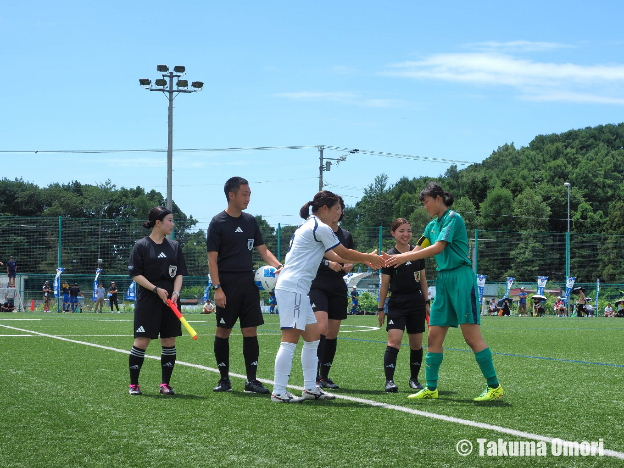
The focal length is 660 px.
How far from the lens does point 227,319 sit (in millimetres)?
6098

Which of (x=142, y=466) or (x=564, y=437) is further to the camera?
(x=564, y=437)

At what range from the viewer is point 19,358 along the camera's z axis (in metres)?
8.24

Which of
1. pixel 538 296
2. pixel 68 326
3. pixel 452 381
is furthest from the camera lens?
pixel 538 296

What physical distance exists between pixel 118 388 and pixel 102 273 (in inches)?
1066

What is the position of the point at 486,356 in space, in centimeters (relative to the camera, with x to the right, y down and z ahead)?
(148, 103, 554)

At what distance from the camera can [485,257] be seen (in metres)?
39.5

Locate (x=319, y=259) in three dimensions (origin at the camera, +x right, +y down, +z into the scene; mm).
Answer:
(59, 217, 5480)

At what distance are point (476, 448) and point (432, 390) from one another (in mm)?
1954

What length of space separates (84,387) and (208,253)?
1.64 m

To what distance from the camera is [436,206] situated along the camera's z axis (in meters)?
5.67

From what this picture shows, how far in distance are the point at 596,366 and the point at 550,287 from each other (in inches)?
1285

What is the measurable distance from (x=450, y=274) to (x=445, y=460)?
236 centimetres

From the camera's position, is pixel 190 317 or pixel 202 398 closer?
pixel 202 398

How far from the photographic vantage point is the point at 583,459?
3457 mm

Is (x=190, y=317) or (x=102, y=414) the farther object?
(x=190, y=317)

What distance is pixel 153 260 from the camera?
5902 mm

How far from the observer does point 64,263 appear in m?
30.9

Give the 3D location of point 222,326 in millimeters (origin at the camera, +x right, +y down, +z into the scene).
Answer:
(-842, 872, 6180)

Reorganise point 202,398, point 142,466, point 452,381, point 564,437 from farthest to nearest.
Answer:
point 452,381 > point 202,398 > point 564,437 > point 142,466

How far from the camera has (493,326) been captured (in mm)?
19891

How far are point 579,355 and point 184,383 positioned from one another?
6565mm

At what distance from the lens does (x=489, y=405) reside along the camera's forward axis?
17.1ft
